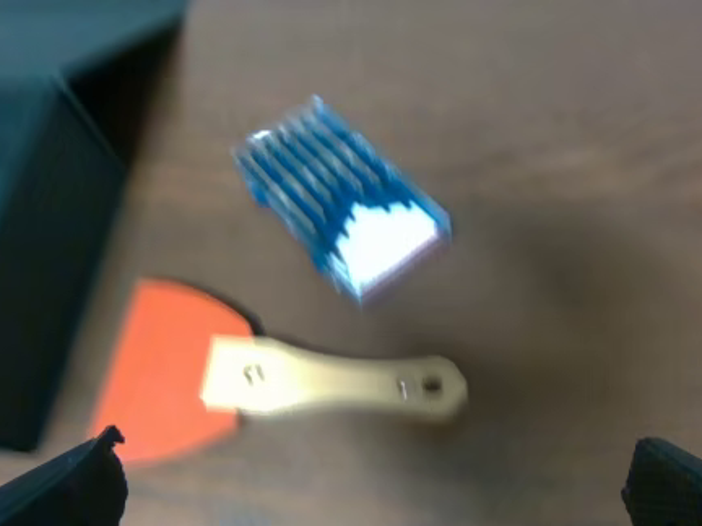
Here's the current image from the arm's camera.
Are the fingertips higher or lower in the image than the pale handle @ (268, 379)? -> In the image, the fingertips appear lower than the pale handle @ (268, 379).
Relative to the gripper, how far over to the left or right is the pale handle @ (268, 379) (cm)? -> 5.1 centimeters left, roughly.
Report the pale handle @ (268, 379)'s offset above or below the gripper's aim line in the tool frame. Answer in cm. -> Move 7.8 centimeters down.
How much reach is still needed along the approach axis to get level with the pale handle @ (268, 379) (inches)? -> Around 5.8 inches to go.
